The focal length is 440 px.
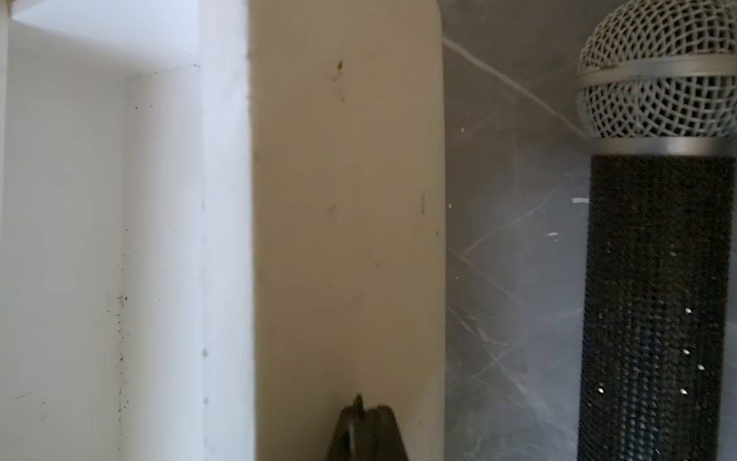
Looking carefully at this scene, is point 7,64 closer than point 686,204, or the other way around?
point 686,204

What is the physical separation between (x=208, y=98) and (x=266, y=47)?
0.014 m

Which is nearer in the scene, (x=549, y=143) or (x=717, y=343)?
(x=717, y=343)

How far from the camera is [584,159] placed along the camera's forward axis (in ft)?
0.583

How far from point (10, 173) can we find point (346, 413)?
16.9 centimetres

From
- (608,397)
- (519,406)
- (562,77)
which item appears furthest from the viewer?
(519,406)

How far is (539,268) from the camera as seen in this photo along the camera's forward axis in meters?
0.192

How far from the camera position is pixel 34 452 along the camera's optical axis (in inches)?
7.64

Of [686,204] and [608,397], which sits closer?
[686,204]

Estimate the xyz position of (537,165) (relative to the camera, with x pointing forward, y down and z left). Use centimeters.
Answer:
(18.8, -2.7, -7.2)

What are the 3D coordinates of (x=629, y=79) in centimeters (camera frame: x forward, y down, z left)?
(13.1, -4.3, -7.8)

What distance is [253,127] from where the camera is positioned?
74 mm

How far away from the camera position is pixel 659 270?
0.446 feet

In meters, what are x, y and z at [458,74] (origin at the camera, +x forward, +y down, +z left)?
(0.204, -0.070, -0.043)

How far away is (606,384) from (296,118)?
13.2 centimetres

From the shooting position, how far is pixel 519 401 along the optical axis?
0.203 m

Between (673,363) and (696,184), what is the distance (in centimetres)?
4.9

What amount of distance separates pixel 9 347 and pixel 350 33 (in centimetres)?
18.7

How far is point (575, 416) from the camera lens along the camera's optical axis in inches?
7.45

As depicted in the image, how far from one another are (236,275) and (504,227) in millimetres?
147

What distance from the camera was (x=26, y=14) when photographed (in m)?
0.160

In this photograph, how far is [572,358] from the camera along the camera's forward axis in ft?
0.617

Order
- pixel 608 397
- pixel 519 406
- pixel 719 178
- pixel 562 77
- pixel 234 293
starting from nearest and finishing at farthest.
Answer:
pixel 234 293 < pixel 719 178 < pixel 608 397 < pixel 562 77 < pixel 519 406
